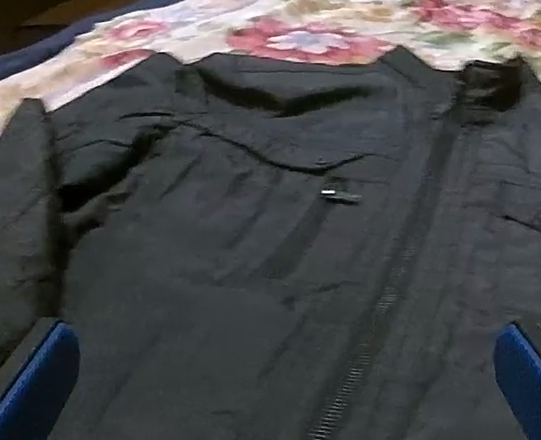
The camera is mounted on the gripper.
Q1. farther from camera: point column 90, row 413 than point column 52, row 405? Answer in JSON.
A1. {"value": true}

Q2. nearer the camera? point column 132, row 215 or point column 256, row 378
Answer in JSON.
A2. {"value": "point column 256, row 378"}

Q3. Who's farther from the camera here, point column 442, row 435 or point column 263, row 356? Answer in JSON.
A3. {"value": "point column 263, row 356"}

